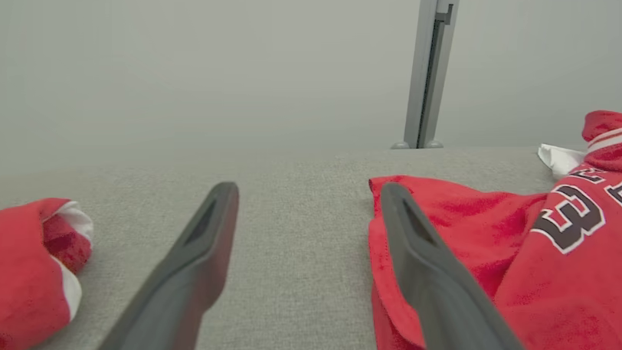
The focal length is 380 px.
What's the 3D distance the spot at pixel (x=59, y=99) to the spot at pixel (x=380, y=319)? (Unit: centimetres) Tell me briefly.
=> Close to 71.9 cm.
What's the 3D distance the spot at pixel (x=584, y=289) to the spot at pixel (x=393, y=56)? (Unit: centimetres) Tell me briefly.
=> Close to 53.4 cm.
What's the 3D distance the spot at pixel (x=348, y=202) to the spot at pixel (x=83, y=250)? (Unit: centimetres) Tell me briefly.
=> Close to 21.0 cm.
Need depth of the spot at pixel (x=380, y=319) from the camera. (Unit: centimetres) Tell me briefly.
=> Its depth is about 22.2 cm.
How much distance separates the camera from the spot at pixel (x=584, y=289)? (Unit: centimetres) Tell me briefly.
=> Around 22.3 cm.
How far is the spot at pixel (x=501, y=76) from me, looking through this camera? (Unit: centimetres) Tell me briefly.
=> About 69.9 cm from the camera.
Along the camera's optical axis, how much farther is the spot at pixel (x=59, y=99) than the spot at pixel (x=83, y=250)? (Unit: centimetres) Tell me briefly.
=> The spot at pixel (x=59, y=99) is farther by 42.6 cm.
